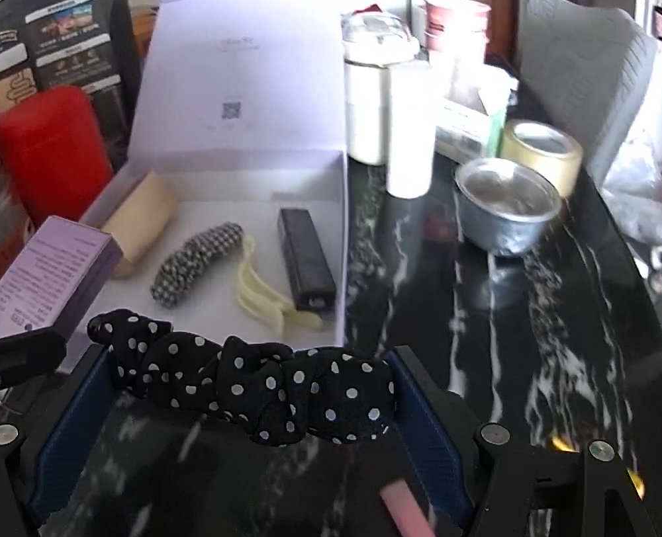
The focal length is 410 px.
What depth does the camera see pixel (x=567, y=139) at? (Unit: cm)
41.3
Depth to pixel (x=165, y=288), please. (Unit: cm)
28.3
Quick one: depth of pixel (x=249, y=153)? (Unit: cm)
36.6
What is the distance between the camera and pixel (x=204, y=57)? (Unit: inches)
14.9
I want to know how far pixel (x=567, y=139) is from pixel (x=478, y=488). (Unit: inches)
18.7
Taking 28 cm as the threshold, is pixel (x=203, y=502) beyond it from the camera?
No.
